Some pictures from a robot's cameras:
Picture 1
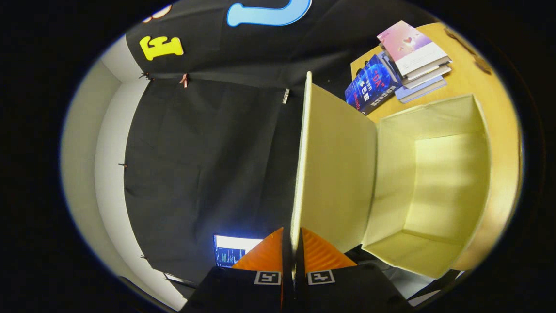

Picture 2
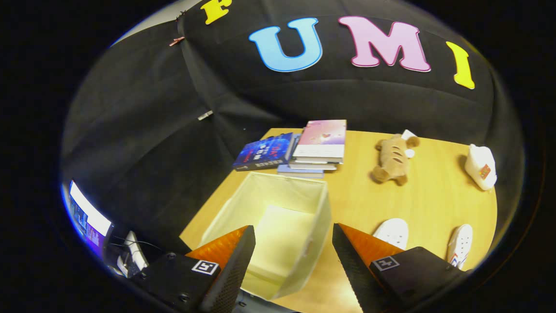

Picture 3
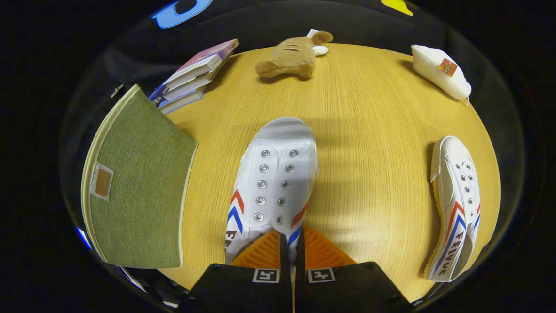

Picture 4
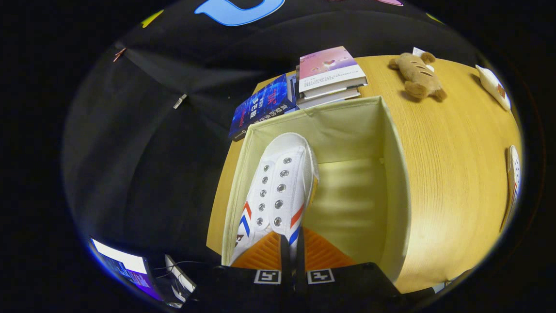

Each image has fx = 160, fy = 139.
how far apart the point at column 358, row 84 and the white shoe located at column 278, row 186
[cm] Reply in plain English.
I get 31.1 cm.
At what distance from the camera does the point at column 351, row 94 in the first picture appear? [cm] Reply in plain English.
It's 55.6 cm away.
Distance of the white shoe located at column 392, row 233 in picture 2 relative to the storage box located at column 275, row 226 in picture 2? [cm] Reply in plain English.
Looks like 31.8 cm.
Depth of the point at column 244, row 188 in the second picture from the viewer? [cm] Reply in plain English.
Depth: 36.6 cm.
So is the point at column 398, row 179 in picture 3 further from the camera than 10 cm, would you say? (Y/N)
Y
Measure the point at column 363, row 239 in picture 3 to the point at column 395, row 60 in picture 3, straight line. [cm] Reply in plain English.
It's about 53.0 cm.
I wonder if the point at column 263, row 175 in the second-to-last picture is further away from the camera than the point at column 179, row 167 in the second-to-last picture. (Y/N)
N
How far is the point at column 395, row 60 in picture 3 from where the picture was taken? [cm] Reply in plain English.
It's roughly 28.8 cm from the lens.
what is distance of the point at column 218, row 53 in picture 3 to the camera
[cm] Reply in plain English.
It's 30.3 cm away.
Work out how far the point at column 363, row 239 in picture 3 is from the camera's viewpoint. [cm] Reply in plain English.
Estimated at 13.4 cm.
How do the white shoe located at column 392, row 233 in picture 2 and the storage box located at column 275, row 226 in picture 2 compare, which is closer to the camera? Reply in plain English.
Going with the white shoe.
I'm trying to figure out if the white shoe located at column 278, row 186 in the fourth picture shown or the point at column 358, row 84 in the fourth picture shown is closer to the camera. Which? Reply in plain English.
The white shoe located at column 278, row 186 in the fourth picture shown.
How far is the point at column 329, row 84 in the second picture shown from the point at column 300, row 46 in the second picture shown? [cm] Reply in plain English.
It's about 24.8 cm.
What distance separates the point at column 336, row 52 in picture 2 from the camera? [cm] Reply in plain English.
I'd say 49.5 cm.
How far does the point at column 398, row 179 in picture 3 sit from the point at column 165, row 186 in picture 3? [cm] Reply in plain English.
~32.0 cm
